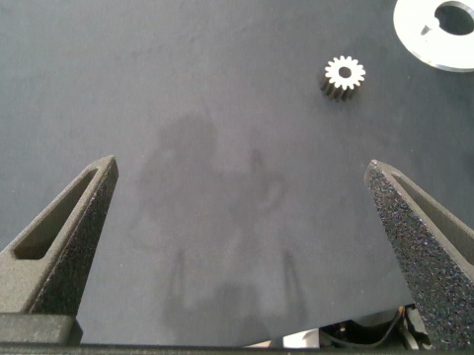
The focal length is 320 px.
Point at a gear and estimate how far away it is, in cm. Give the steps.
Location: (344, 77)
Edges: (331, 96), (353, 59)
Size in the image = sqrt((353 - 331)^2 + (96 - 59)^2) = 43 px
Physical size ≈ 4.6 cm
Depth = focal length * physical size / size in the image = 320 * 4.6 / 43 = 34.2 cm
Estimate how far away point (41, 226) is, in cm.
8.6
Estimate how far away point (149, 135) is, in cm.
36.2
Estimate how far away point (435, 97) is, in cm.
36.7
